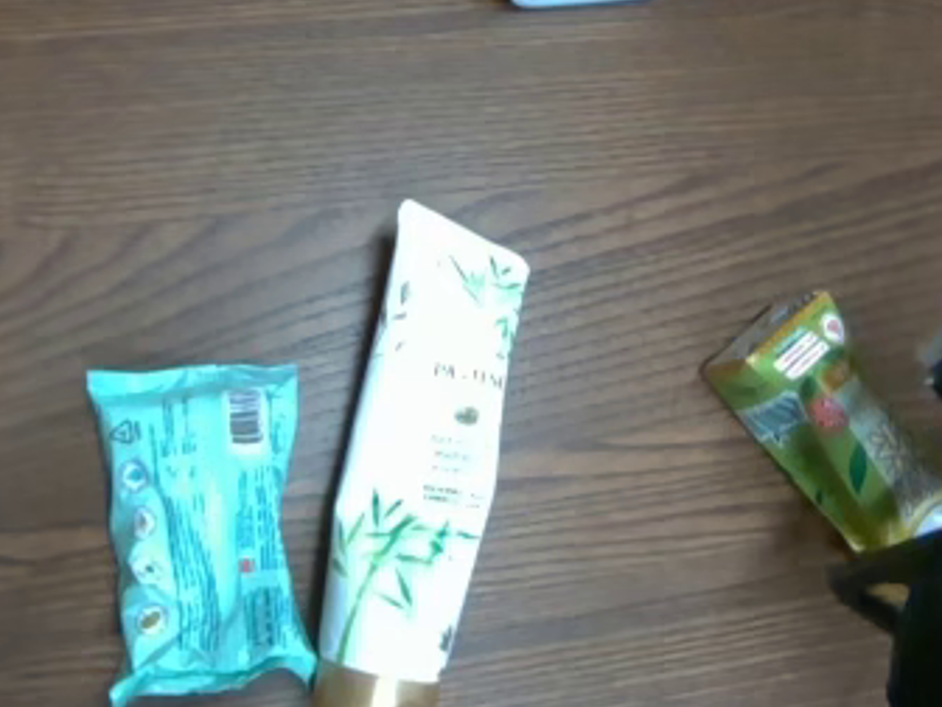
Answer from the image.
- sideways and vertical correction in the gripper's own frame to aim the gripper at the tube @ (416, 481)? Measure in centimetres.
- It's 0.6 centimetres right and 14.9 centimetres down.
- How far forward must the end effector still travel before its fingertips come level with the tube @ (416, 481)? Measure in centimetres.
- 22.3 centimetres in the pointing direction.
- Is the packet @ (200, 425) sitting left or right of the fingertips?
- My answer: left.
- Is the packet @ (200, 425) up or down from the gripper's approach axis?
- Move down.
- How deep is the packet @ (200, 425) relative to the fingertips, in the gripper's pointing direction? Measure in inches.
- 9.4 inches from the fingertips.
